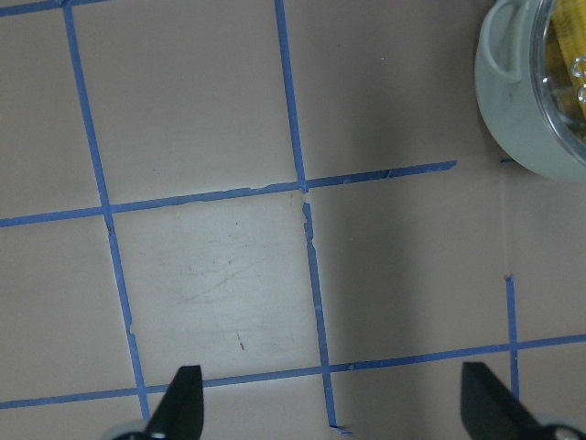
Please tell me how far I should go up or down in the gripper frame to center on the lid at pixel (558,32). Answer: Up by 8.3in.
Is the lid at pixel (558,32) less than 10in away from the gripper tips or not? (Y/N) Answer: N.
